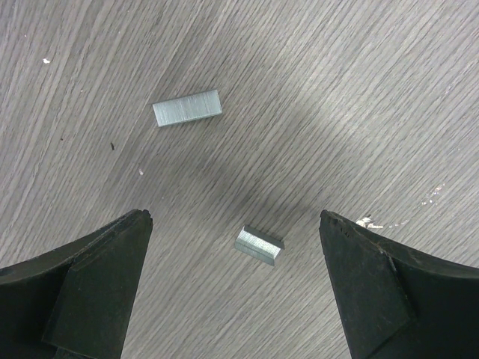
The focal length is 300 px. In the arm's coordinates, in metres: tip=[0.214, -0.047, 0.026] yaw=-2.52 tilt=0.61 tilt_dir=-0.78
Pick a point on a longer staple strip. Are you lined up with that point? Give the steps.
Longer staple strip: at (202, 105)
Spot straight below the gripper: (236, 206)
Error right in the image ≈ -0.017 m
Error up in the image ≈ 0.055 m
Image right, in the arm's axes = (cos(yaw), sin(yaw)) = (cos(-2.52), sin(-2.52)) = (-0.813, -0.582)
Image up, in the arm's axes = (-sin(yaw), cos(yaw)) = (0.582, -0.813)
Move = error right · image right + error up · image up = -0.017 · (-0.813, -0.582) + 0.055 · (0.582, -0.813) = (0.046, -0.035) m
Goal = tip + move = (0.214, -0.047) + (0.046, -0.035) = (0.260, -0.082) m
Length of the move = √(0.046² + (-0.035)²) = 0.058 m
Lined up (within 0.02 m)? 0.058 ≥ 0.02, so no
